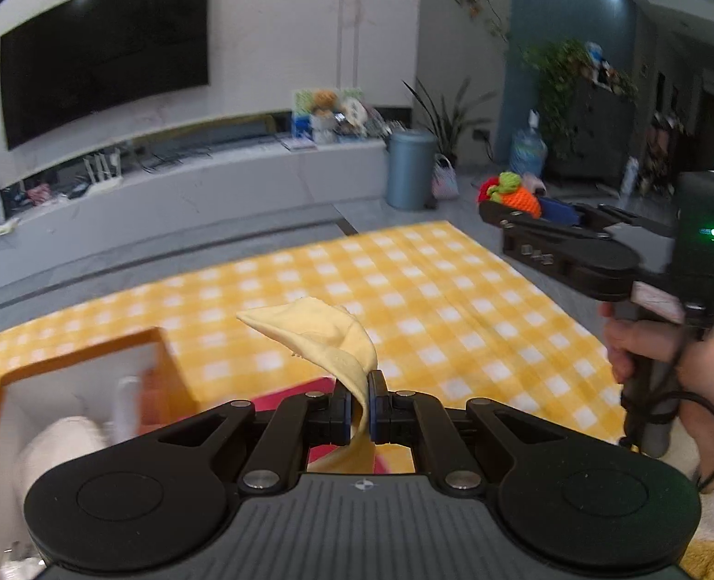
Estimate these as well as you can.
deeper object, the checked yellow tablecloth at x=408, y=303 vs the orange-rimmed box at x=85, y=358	checked yellow tablecloth
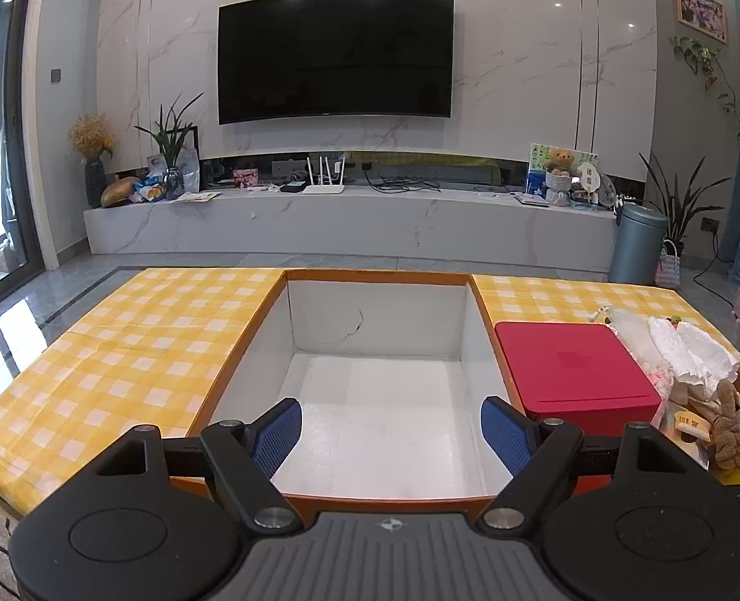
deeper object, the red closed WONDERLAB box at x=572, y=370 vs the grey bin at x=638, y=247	grey bin
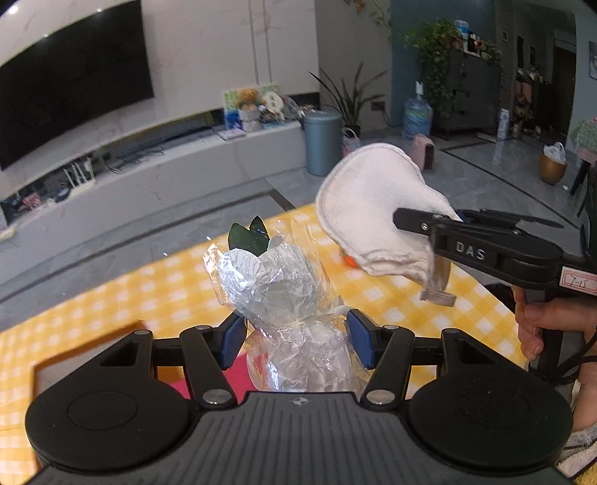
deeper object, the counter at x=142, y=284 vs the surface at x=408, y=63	surface at x=408, y=63
